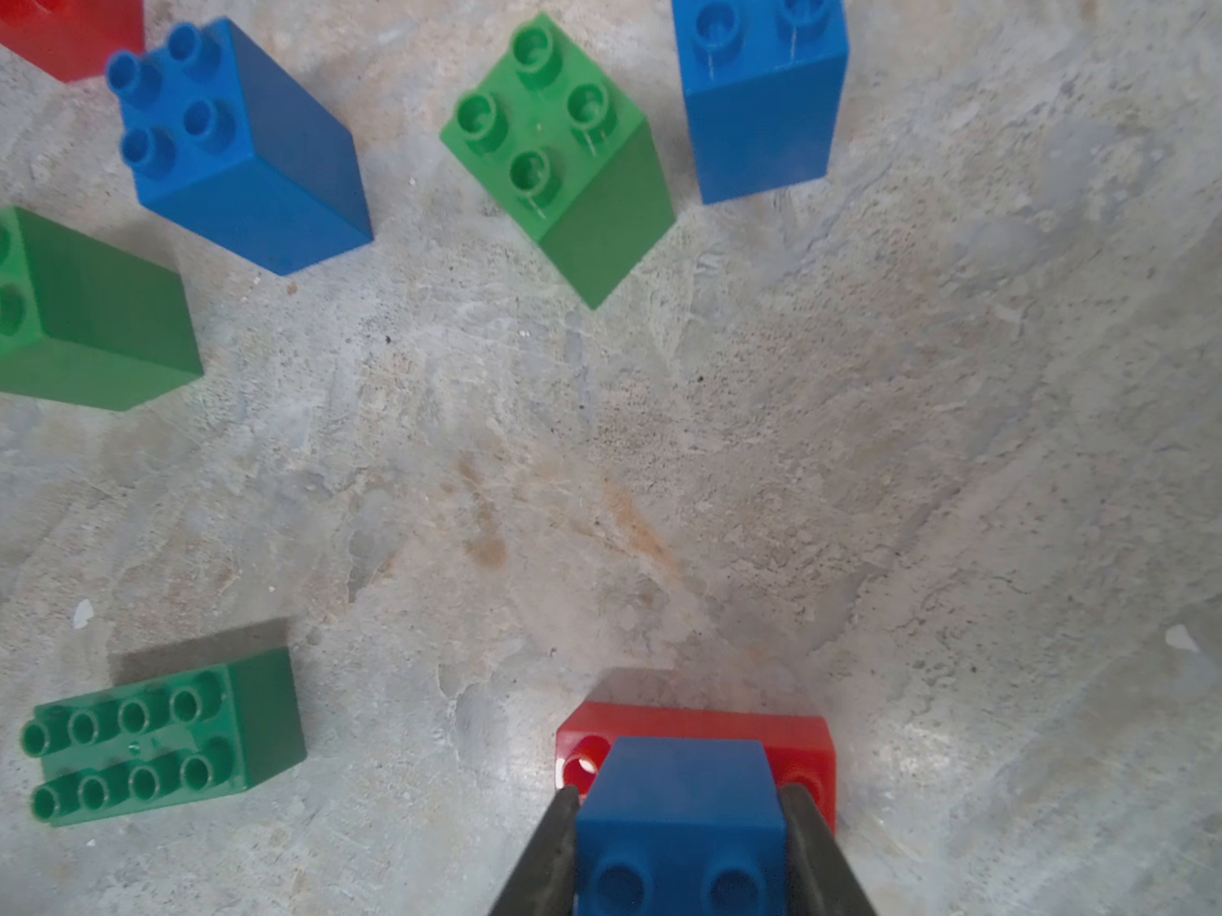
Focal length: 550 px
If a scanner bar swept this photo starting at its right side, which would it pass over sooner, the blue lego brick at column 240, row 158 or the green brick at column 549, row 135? the green brick
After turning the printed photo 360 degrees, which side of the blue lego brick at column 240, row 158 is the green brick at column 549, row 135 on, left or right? right
